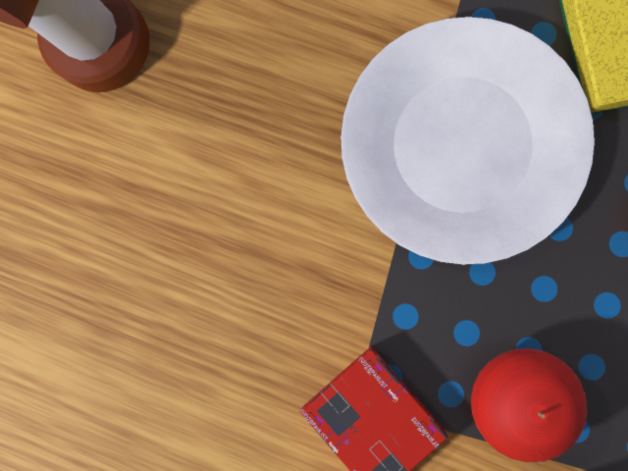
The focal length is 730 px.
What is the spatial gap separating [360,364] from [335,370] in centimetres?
3.6

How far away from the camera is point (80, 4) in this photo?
0.500m

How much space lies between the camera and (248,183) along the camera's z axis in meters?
0.586

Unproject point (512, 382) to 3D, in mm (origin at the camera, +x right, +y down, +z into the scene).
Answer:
(134, 99, 494)

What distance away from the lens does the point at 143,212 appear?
0.591m

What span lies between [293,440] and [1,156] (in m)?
0.333

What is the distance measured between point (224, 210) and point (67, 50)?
0.168 meters

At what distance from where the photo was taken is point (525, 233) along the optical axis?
546 mm

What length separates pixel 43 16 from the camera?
1.563 ft

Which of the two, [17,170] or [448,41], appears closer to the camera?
[448,41]

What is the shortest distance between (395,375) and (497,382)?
8.3 cm

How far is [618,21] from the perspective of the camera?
0.537 m

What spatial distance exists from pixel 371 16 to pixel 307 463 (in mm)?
358

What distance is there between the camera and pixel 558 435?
0.487 m

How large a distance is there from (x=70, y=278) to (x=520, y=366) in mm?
356

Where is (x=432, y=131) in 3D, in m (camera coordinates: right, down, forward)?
(0.093, -0.081, 0.572)

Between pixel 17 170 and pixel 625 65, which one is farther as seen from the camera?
pixel 17 170

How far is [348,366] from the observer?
0.560 m

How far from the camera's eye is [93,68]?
0.566 metres

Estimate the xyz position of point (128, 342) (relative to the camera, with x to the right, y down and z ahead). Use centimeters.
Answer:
(-14.9, 8.6, 58.5)
